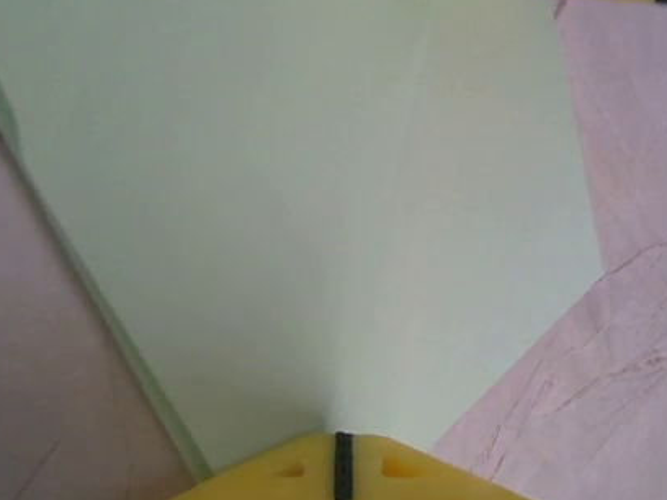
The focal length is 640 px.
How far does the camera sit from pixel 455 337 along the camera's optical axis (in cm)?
11.1

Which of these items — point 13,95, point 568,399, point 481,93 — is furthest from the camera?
point 568,399

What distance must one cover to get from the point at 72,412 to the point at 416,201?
0.057 meters

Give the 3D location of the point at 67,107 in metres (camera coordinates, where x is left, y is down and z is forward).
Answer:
(0.028, -0.015, 0.067)

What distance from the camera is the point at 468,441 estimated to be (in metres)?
0.117

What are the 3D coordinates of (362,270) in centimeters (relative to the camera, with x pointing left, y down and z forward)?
(-0.4, 0.3, 9.6)

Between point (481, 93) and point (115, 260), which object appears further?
point (481, 93)

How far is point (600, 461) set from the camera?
14.9cm

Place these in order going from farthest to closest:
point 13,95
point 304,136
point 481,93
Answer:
1. point 481,93
2. point 304,136
3. point 13,95

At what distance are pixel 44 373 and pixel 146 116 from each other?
3.0 centimetres

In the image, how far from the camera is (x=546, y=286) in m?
0.126

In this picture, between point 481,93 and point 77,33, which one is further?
point 481,93

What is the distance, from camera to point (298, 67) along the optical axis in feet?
0.277

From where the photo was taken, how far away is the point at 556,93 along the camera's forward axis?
12.0 centimetres

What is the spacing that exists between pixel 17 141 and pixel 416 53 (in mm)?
58

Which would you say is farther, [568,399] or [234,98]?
[568,399]

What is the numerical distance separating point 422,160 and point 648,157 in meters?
0.073

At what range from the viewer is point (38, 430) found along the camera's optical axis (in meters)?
0.070

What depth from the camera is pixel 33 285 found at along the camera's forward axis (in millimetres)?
68

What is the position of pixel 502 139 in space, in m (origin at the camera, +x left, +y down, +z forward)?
(-0.030, -0.019, 0.112)

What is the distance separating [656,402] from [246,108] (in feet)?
0.450

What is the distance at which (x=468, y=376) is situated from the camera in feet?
0.376
